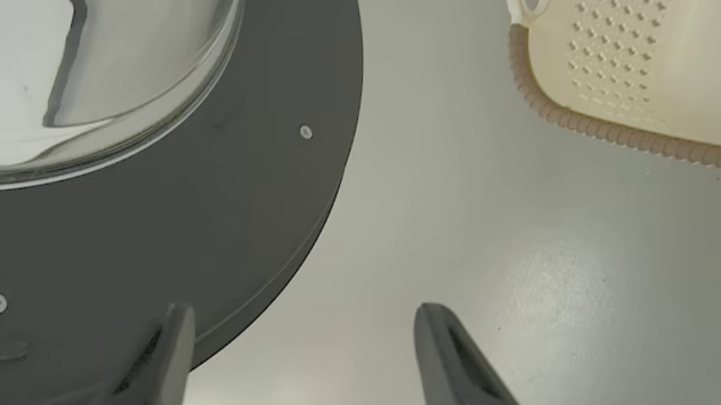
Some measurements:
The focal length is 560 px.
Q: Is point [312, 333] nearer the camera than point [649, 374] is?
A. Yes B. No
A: B
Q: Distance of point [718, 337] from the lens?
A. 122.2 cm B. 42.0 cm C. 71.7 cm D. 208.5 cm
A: B
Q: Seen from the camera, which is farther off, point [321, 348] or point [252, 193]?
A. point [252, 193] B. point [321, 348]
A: B
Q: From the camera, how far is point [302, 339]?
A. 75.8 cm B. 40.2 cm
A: A
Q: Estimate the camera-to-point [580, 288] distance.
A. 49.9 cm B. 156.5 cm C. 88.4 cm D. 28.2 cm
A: A
